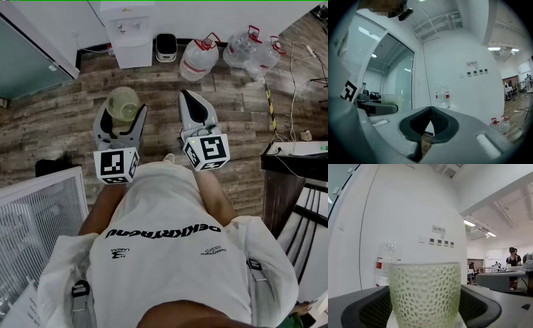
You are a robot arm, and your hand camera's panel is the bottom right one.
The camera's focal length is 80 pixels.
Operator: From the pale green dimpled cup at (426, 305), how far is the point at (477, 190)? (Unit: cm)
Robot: around 196.1 centimeters
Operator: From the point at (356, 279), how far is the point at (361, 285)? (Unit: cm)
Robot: around 8.8 centimeters
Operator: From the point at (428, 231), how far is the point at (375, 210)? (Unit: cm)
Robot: around 82.7 centimeters
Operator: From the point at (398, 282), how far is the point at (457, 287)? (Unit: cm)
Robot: around 6.9 centimeters
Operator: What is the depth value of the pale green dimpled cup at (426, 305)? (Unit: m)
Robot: around 0.075 meters
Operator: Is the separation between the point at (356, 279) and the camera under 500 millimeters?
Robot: no
